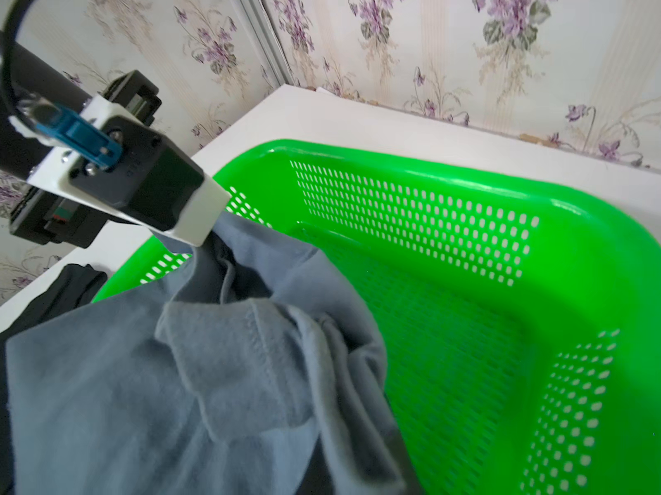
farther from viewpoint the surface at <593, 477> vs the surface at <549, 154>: the surface at <549, 154>
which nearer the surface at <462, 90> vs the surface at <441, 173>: the surface at <441, 173>
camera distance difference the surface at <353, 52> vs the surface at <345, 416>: 40.2 cm
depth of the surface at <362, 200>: 26.9 cm
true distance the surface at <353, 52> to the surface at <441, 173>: 38.9 cm
